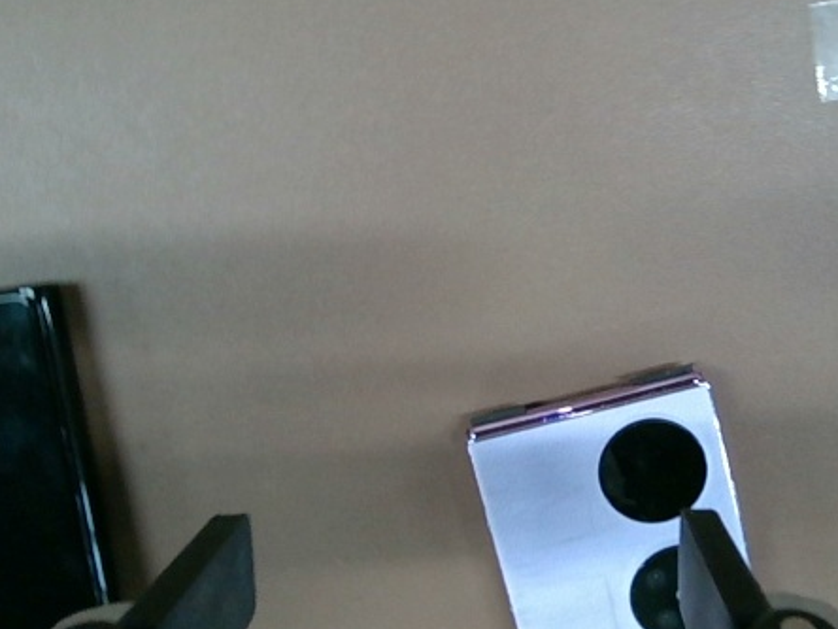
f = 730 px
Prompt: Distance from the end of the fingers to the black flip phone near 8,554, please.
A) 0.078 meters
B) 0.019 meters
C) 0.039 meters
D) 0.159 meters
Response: D

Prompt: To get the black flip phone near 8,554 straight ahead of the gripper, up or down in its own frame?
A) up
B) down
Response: B

